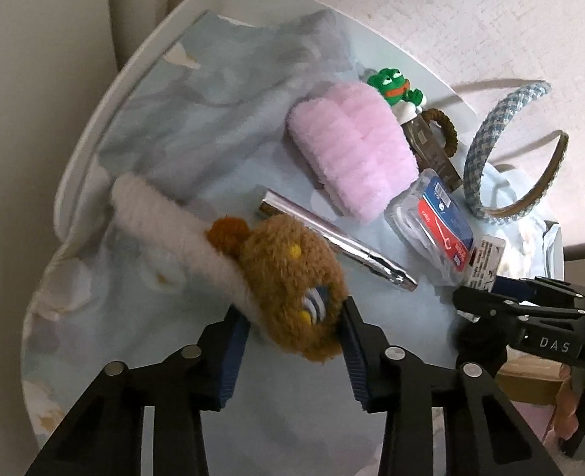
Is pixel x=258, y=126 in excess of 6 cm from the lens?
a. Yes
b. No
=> a
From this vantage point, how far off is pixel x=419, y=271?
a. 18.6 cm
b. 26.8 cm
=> a
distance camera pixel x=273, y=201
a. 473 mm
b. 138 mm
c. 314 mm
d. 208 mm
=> b
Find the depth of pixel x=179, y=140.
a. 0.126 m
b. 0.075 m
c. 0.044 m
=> a
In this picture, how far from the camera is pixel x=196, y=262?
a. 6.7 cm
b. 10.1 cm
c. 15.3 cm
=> b
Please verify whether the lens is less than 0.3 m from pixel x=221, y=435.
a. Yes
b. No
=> a
